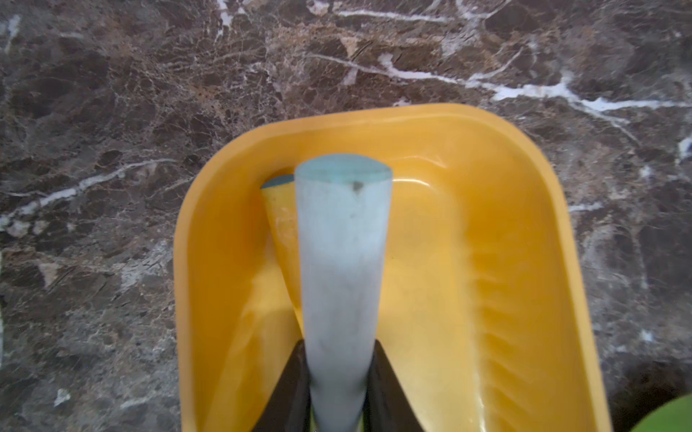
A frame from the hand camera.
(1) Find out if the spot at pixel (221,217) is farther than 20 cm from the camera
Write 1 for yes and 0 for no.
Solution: 0
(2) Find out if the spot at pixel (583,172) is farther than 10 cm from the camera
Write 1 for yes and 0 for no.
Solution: 1
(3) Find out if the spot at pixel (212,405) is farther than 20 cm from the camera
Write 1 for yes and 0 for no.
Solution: 0
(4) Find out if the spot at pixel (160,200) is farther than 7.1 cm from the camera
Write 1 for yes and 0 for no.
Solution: 1
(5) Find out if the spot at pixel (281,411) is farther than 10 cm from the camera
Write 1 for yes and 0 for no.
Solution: 0
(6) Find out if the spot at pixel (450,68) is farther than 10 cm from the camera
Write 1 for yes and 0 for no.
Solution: 1
